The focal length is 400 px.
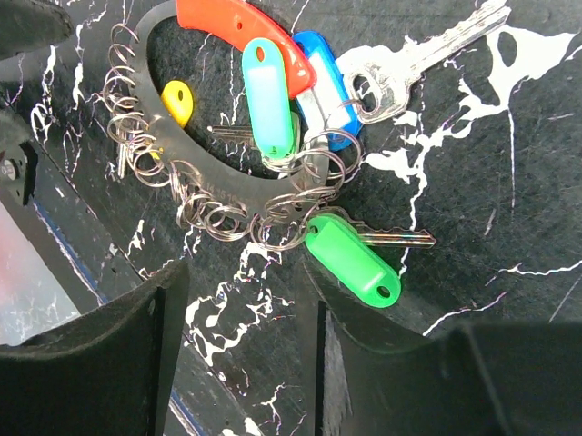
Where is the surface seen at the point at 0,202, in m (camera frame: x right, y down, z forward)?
(-0.314, -0.017, 0.399)

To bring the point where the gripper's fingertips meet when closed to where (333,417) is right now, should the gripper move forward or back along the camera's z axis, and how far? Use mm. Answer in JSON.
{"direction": "back", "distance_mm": 71}

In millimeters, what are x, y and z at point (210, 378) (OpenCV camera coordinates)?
(-56, 112, 270)

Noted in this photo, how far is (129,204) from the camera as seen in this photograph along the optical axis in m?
0.261

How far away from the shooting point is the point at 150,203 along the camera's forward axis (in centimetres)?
24.7

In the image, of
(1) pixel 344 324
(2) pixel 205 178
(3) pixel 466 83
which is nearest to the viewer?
(1) pixel 344 324

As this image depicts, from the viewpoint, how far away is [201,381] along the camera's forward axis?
27.9cm

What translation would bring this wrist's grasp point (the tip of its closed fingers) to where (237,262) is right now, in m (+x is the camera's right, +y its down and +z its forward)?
(-0.010, 0.006, 0.069)

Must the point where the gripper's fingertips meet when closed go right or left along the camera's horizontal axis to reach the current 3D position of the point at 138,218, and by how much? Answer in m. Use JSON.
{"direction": "left", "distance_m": 0.084}

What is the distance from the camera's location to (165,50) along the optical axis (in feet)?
0.656

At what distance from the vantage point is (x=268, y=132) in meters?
0.167

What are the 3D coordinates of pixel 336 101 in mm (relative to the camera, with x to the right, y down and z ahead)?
(17, -45, 153)

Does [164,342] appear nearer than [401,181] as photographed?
Yes

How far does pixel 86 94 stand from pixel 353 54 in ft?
0.622

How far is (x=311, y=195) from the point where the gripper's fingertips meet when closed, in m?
0.043

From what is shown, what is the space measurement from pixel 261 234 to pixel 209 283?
60 mm

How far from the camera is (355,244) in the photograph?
16.7 centimetres

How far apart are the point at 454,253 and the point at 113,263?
9.96 inches

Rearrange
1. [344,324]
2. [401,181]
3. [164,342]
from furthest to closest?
[401,181], [164,342], [344,324]

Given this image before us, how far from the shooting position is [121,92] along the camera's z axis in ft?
0.753

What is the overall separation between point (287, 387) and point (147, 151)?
0.157 m

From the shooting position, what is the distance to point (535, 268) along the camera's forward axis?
0.449 ft

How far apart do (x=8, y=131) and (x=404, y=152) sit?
15.1 cm

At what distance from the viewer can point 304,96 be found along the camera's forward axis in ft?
0.524

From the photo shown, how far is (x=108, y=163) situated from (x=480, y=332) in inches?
10.62

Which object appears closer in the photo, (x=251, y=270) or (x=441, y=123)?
(x=441, y=123)
